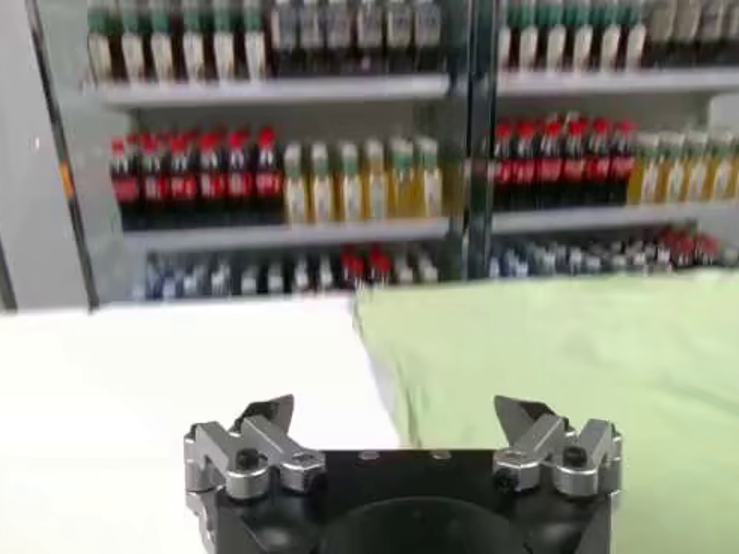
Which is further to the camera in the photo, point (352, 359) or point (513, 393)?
point (352, 359)

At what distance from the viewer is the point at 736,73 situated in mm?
1345

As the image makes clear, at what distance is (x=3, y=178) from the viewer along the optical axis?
177.8 centimetres

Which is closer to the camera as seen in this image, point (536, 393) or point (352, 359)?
point (536, 393)

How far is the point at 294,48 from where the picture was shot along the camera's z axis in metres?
1.23

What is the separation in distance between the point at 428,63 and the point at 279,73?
15.08 inches

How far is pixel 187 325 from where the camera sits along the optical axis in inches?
21.99

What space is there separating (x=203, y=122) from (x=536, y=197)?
101.6 centimetres

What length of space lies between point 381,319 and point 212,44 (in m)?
0.97

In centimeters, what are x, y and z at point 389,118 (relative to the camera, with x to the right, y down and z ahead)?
(6.1, -49.9, 157.2)

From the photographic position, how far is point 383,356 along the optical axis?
494 mm

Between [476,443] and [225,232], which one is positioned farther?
[225,232]

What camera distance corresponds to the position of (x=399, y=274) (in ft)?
4.62

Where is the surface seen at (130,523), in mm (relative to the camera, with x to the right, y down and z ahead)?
(-149, 153, 303)

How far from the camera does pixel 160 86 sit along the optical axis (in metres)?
1.21

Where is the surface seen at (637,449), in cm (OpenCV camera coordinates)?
(19.4, 12.4, 35.7)

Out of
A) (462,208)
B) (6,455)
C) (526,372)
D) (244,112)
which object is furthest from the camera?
(244,112)

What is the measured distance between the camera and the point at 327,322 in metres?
0.56

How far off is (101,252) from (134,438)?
1117mm

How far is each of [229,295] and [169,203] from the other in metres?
0.28

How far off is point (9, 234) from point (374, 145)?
146.8cm

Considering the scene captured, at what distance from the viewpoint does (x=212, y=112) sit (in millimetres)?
1507

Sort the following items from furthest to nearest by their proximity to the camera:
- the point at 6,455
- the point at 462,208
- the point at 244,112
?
1. the point at 244,112
2. the point at 462,208
3. the point at 6,455
